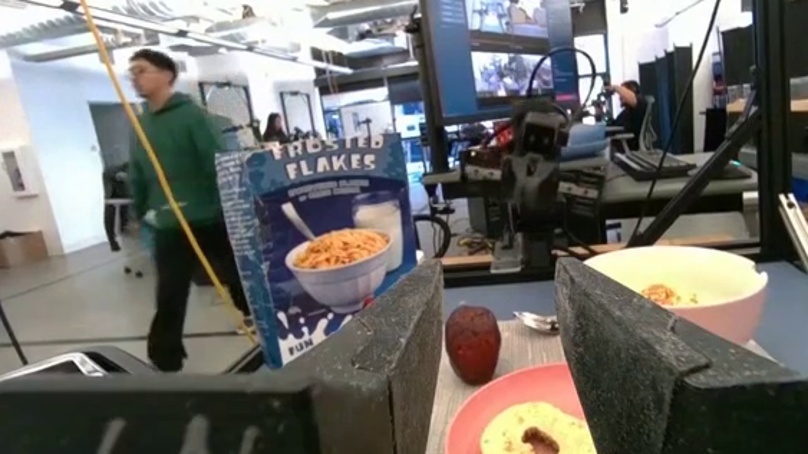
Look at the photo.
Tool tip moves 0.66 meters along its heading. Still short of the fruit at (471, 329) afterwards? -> No.
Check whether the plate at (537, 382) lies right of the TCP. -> Yes.
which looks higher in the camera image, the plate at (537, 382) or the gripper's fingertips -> The gripper's fingertips.
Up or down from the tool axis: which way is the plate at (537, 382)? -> Down.
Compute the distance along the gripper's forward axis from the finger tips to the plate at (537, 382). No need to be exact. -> 10 inches.
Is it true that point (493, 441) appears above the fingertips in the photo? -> No.
